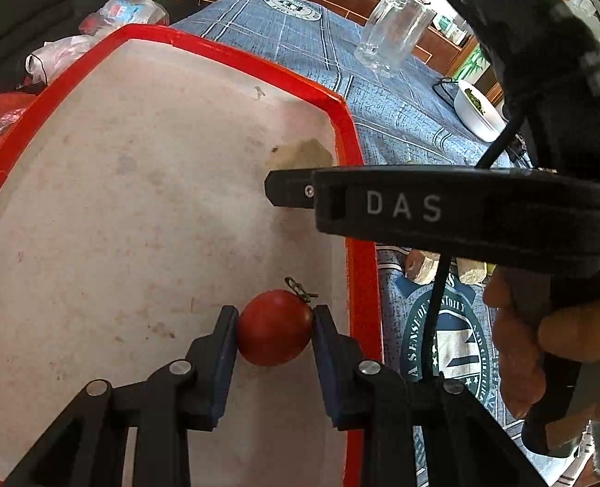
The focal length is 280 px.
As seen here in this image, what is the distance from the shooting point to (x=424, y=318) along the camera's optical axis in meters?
0.18

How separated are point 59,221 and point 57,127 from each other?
0.07 metres

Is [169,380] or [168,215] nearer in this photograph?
[169,380]

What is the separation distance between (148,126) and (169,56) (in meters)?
0.08

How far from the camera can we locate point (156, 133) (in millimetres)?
150

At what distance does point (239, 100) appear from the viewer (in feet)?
0.66

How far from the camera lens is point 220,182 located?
0.16m

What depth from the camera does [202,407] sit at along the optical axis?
0.06 meters

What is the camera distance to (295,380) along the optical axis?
124 millimetres

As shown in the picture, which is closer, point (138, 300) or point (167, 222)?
point (138, 300)

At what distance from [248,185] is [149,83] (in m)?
0.11

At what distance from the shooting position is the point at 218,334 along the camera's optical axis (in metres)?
0.09

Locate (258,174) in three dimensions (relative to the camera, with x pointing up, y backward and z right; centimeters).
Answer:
(4.3, -17.3, -2.5)

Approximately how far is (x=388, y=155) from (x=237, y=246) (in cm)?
18.9

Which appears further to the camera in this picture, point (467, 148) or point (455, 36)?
point (455, 36)

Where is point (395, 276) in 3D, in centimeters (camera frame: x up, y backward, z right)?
(-2.2, -18.7, 6.6)

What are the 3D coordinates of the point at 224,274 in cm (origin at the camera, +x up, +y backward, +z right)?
(-1.5, -13.4, -3.6)

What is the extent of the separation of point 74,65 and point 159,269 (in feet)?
0.48

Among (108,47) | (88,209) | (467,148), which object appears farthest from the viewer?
(467,148)

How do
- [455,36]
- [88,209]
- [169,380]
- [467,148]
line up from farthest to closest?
[455,36] → [467,148] → [88,209] → [169,380]

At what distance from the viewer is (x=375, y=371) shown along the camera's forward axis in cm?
7.6

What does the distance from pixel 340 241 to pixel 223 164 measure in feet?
0.28

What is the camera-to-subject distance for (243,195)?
0.526ft
